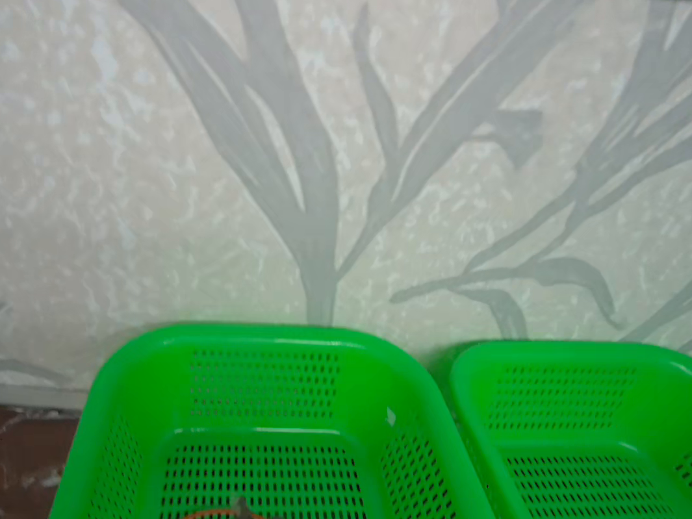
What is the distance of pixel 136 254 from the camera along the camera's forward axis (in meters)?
0.335

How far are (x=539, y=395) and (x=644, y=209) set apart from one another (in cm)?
16.8

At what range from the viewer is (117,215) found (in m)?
0.315

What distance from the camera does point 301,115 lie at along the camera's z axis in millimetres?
303

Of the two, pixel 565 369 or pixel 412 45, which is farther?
pixel 565 369

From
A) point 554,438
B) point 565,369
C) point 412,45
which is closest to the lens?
point 412,45

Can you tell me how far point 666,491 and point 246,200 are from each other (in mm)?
452

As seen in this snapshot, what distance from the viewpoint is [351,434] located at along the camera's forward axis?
0.406 metres

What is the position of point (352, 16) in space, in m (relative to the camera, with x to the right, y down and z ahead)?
(0.000, -0.134, 0.277)

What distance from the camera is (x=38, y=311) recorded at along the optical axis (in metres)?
0.347

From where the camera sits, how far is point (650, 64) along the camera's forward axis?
32.5cm

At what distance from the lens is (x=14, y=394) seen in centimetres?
37.7

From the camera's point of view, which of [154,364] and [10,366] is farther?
[10,366]

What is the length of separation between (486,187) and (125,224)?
276 millimetres

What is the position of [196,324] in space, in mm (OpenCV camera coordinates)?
(-130, 53, 357)

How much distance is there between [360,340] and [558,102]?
0.212 metres

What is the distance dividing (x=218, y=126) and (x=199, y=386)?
20.7 cm

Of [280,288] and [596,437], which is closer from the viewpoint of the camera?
[280,288]

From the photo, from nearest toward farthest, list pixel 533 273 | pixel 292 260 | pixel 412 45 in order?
pixel 412 45
pixel 292 260
pixel 533 273

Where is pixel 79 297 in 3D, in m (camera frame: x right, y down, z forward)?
(-0.236, 0.031, 0.348)

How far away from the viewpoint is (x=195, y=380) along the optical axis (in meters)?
0.359

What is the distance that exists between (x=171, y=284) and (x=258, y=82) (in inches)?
6.76

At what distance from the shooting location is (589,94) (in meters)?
0.329
